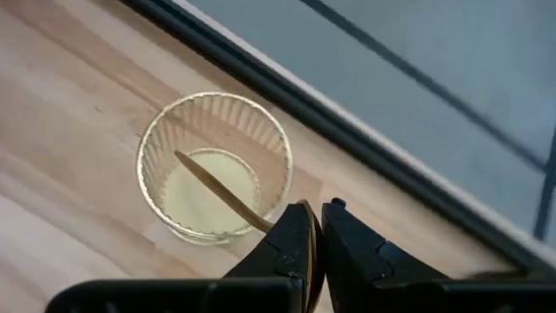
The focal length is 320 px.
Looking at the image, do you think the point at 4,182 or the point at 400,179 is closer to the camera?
the point at 4,182

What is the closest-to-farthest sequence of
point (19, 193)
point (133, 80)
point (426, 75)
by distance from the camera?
point (19, 193) < point (133, 80) < point (426, 75)

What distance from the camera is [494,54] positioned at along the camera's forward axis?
1.348 m

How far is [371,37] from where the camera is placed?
1.221m

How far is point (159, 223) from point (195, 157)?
0.193 feet

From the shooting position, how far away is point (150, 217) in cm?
25.1

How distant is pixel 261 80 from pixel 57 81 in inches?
6.73

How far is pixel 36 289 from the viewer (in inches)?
8.66

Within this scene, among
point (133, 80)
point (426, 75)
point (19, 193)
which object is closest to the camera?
point (19, 193)

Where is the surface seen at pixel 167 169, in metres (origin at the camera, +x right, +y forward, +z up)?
(-0.087, 0.254, -0.011)

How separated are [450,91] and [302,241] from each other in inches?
53.66

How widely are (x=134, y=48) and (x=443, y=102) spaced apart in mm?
1194

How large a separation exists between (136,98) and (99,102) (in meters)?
0.028

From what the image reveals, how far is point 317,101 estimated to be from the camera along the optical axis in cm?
31.1

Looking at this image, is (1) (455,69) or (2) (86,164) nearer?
(2) (86,164)

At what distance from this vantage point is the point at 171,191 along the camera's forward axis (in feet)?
0.819

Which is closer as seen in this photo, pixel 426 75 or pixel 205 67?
pixel 205 67

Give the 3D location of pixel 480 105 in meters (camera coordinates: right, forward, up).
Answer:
(0.813, 1.240, 0.203)

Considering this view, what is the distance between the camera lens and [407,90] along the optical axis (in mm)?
1176

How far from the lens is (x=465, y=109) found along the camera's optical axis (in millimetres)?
1214

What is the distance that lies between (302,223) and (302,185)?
0.206 metres

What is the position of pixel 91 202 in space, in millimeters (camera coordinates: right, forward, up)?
(-142, 244, -35)

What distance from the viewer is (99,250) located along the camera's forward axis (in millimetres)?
236
